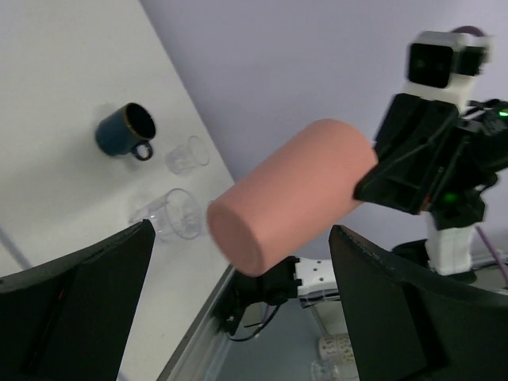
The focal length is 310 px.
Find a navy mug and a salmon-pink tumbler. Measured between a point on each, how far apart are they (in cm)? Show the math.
Navy mug: at (128, 130), depth ≈ 45.4 cm
Salmon-pink tumbler: at (298, 190), depth ≈ 21.1 cm
Gap in the image plane ≈ 23.2 cm
Depth gap = 45.4 - 21.1 = 24.3 cm
Total distance = √(gap in the image plane² + depth gap²) = √(23.2² + 24.3²) = 33.6 cm
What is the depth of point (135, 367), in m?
0.42
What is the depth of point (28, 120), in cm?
40.5
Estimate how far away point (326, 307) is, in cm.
105.7
